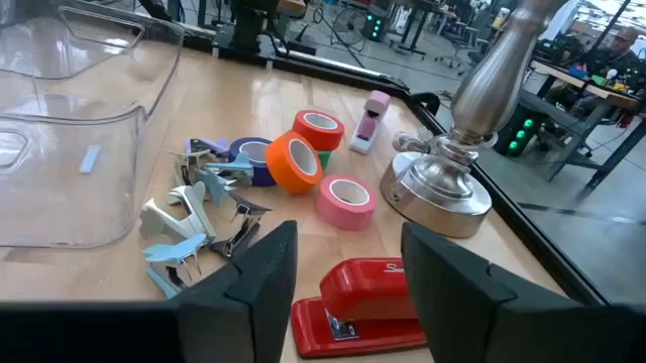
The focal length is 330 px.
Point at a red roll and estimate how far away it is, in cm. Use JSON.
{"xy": [319, 127], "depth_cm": 38.1}
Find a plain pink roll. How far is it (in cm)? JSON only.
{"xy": [346, 202], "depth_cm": 31.7}
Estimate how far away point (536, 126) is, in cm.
308.5
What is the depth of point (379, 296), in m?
0.195
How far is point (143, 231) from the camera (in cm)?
24.9
